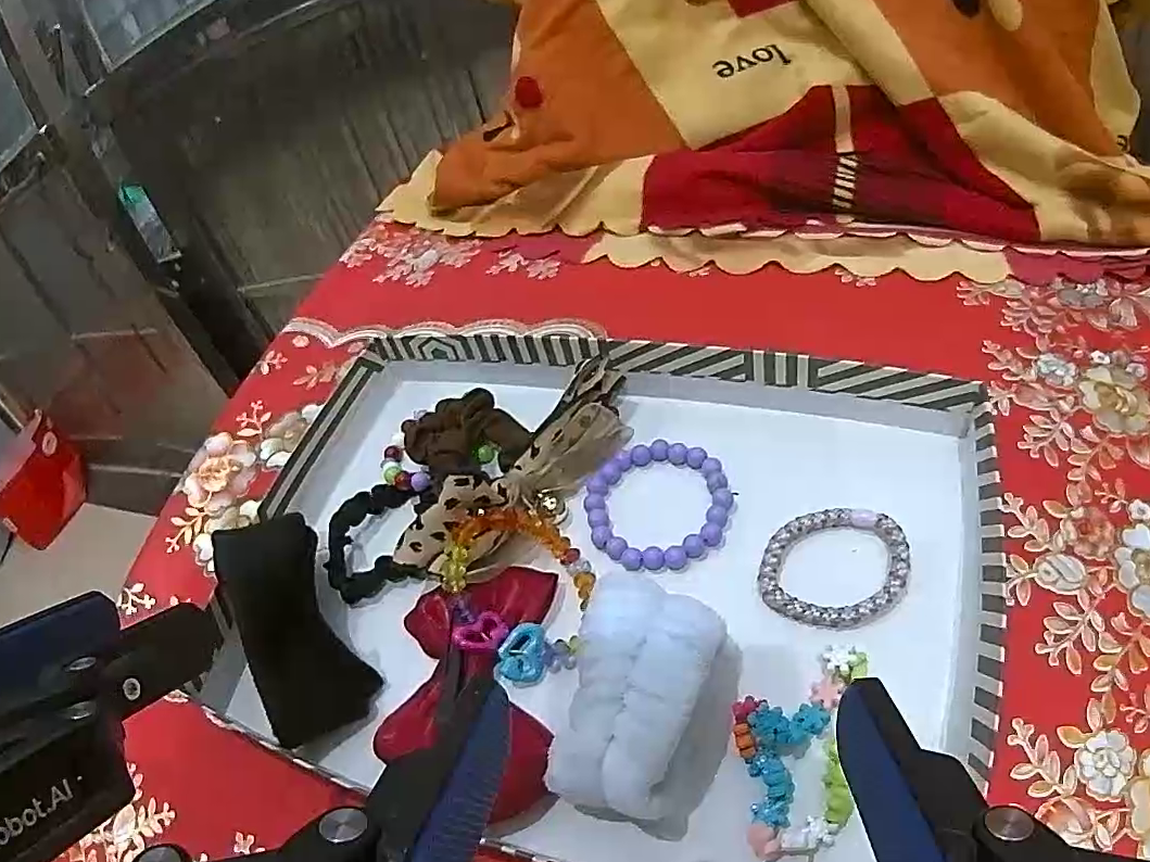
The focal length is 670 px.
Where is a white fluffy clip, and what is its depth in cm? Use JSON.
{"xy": [647, 645], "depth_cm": 22.0}
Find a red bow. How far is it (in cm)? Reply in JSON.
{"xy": [521, 596], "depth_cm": 27.0}
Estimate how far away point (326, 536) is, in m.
0.319
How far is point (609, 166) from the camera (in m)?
0.444
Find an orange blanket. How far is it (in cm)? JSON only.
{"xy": [810, 3], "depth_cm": 37.8}
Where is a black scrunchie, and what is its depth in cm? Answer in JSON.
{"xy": [382, 498], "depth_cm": 31.5}
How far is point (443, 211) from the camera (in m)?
0.502
